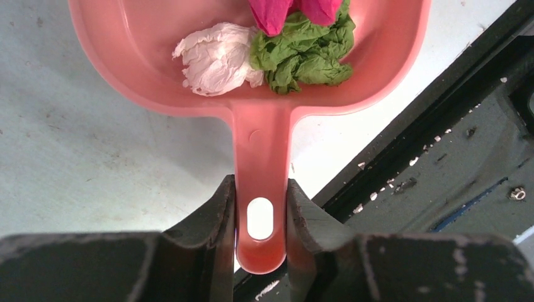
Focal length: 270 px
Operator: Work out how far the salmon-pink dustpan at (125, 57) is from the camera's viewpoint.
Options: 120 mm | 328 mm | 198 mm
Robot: 120 mm
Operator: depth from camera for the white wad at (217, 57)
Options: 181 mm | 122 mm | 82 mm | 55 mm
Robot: 122 mm
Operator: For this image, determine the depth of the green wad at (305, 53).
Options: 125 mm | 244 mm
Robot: 125 mm
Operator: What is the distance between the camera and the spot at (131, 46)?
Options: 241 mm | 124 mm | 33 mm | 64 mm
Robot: 124 mm
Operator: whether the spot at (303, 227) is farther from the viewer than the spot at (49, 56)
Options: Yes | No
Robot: No
